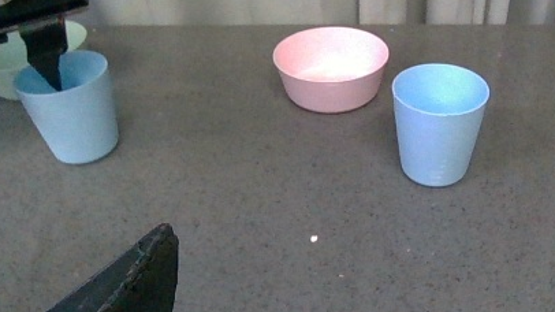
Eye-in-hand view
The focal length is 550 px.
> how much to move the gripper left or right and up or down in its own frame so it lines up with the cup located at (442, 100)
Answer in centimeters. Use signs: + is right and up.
6.6, -15.9
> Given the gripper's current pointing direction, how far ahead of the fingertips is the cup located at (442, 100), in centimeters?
34.5
